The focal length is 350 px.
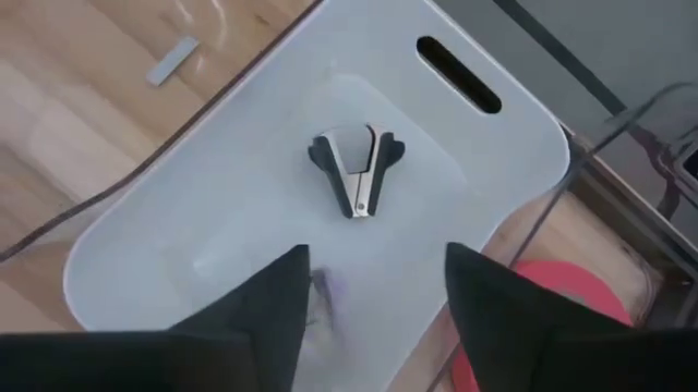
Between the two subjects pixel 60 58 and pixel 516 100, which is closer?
pixel 516 100

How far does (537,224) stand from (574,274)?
0.043 m

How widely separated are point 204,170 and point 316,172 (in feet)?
0.214

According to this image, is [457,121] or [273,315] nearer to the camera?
[273,315]

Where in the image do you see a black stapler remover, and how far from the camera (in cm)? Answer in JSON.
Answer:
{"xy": [362, 194], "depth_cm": 21.1}

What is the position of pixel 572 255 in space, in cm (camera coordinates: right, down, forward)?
(16.3, 4.1, 25.4)

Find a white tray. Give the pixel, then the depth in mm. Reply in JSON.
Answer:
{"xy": [219, 219], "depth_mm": 206}

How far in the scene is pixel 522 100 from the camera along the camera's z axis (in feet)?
0.602

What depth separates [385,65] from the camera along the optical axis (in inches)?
8.38

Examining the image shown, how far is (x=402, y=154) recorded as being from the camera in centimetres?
21.6

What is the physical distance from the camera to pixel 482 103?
200 mm

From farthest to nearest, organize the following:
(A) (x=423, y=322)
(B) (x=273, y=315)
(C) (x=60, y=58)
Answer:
(C) (x=60, y=58) → (A) (x=423, y=322) → (B) (x=273, y=315)

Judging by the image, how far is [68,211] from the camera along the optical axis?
19.9cm

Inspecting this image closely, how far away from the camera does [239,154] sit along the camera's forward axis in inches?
8.30

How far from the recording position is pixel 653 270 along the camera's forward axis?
266 millimetres

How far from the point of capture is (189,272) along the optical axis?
0.199 metres

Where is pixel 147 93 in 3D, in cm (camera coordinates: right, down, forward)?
(-12.2, -6.5, 21.6)

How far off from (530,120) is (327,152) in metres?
0.111

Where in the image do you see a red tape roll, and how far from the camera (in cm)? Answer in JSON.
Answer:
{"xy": [602, 292], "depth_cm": 22.1}

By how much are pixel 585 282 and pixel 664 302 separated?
0.097 m
